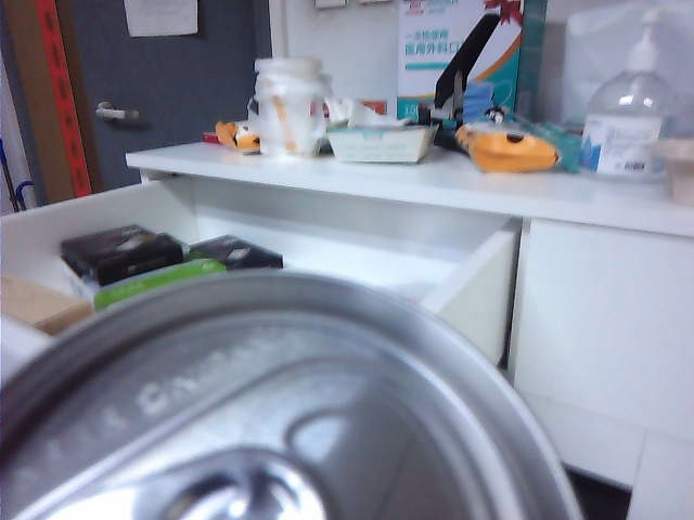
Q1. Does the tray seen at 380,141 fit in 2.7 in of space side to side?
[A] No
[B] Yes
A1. B

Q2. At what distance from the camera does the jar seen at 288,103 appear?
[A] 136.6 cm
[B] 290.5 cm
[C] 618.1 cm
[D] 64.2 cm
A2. D

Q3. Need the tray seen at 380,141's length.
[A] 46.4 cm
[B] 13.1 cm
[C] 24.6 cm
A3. B

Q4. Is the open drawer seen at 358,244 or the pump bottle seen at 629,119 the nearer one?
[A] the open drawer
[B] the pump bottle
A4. B

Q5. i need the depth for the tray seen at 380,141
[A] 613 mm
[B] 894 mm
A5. A

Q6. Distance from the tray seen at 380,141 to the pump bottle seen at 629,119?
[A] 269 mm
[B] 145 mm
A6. A

